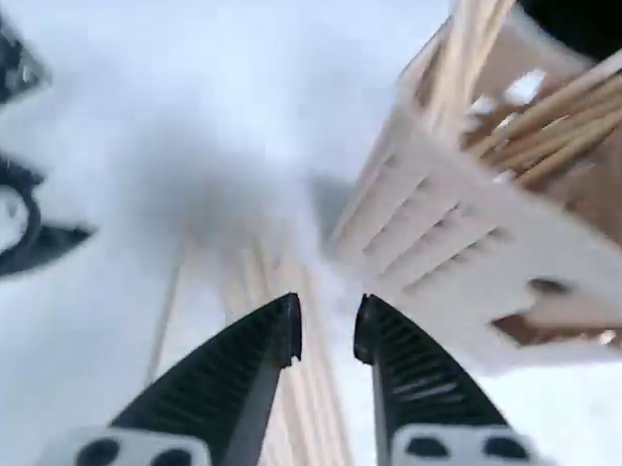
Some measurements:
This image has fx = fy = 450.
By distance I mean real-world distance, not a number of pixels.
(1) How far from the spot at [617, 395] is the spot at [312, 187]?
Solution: Just about 24.1 centimetres.
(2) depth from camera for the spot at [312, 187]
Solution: Depth: 30.9 centimetres.
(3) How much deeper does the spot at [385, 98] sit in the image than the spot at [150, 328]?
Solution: It's 8.8 centimetres farther away.
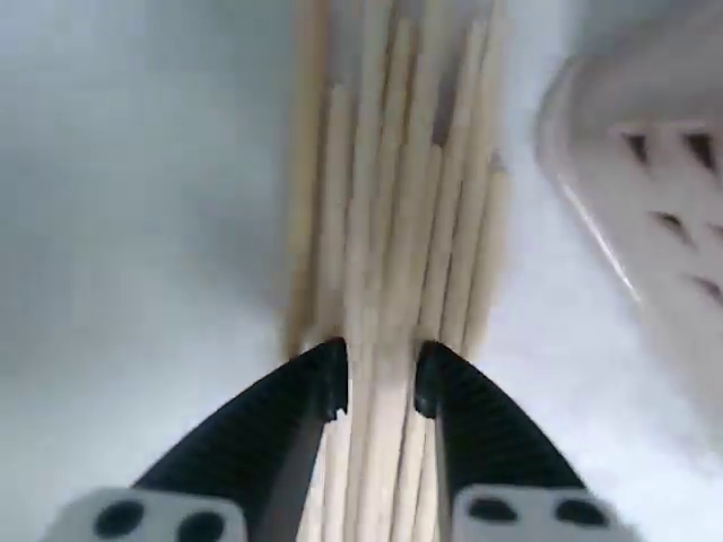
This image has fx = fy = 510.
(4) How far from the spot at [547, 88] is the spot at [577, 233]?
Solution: Just about 4.0 centimetres.
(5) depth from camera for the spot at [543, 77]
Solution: Depth: 12.8 centimetres.
